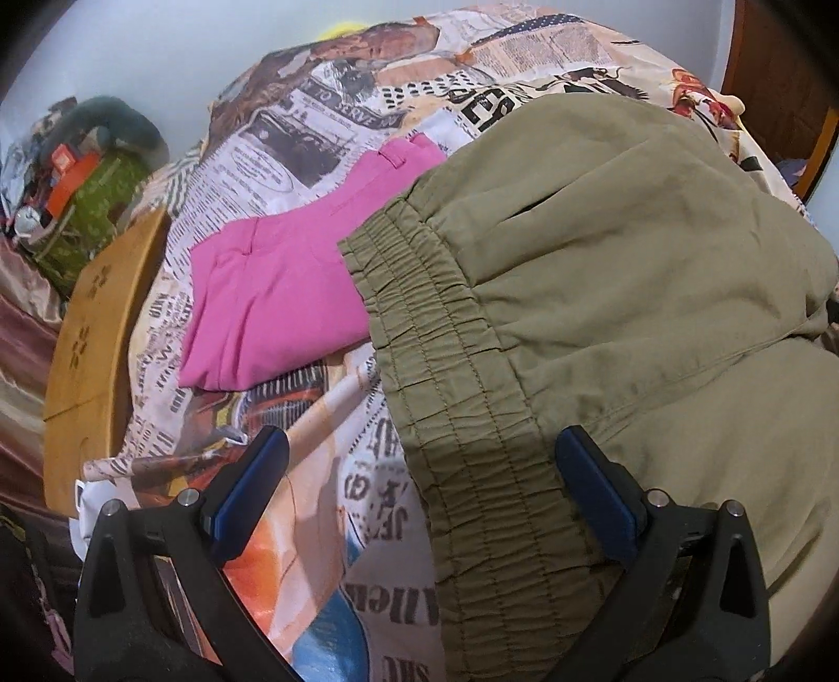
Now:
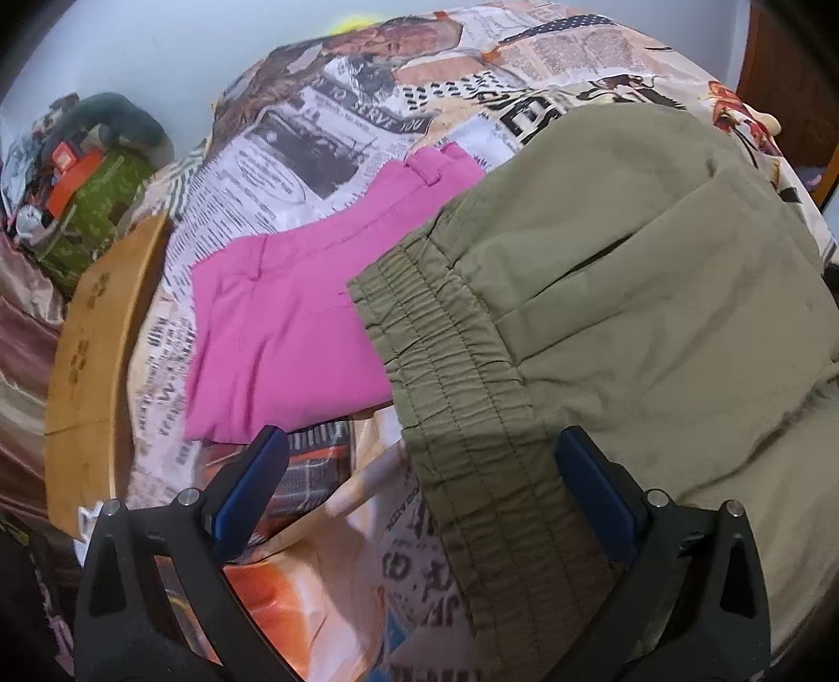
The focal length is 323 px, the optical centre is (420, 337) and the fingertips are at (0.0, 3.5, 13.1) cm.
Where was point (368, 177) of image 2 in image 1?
[348, 167]
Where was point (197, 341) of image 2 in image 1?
[194, 308]
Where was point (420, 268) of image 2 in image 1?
[398, 224]
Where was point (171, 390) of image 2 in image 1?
[168, 350]
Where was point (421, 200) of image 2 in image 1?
[390, 180]
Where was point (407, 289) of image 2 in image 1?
[386, 241]
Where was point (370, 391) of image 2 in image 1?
[346, 330]
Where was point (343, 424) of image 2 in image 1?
[318, 369]
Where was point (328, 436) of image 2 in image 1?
[305, 380]
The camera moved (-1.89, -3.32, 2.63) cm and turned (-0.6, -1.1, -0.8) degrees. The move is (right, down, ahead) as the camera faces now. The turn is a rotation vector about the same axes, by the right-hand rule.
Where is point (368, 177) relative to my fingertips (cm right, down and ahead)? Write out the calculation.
In image 1: (348, 167)
Lens distortion: too large to triangulate
Estimated depth ≈ 27.9 cm
Right of the camera ≈ -5.0 cm
Down from the camera ≈ -15.4 cm
Offset = (right, down, depth) − fingertips = (-5.0, -15.4, 27.9) − (0.0, 3.5, 13.1) = (-5.0, -18.9, 14.8) cm
Between the fingers? no
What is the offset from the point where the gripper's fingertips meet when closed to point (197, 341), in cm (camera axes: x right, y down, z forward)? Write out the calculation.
In image 1: (194, 308)
Lens distortion: too large to triangulate
Estimated depth ≈ 20.1 cm
Right of the camera ≈ -16.8 cm
Down from the camera ≈ 0.3 cm
Offset = (right, down, depth) − fingertips = (-16.8, 0.3, 20.1) − (0.0, 3.5, 13.1) = (-16.8, -3.2, 7.0) cm
Between the fingers? no
